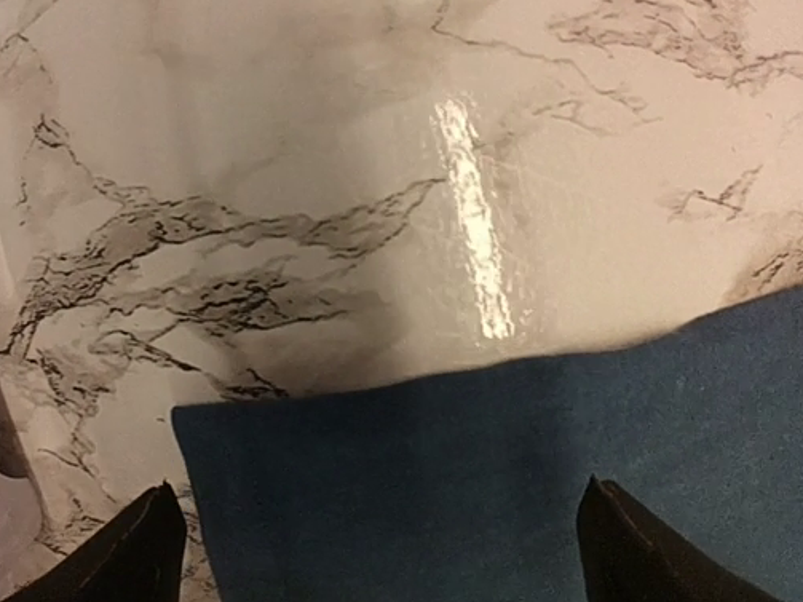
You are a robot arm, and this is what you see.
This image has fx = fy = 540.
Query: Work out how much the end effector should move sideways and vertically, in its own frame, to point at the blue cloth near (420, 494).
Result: right 1.1 centimetres / down 3.2 centimetres
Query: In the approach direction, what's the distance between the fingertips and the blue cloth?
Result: approx. 3.2 centimetres
